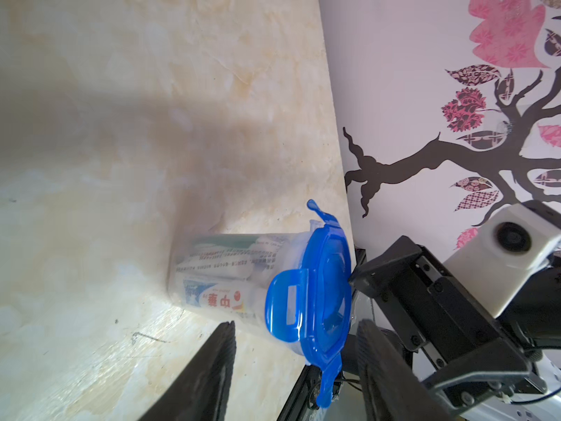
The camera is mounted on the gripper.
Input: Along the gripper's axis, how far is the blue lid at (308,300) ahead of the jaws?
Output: Around 3 centimeters
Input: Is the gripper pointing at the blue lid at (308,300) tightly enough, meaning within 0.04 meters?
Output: Yes
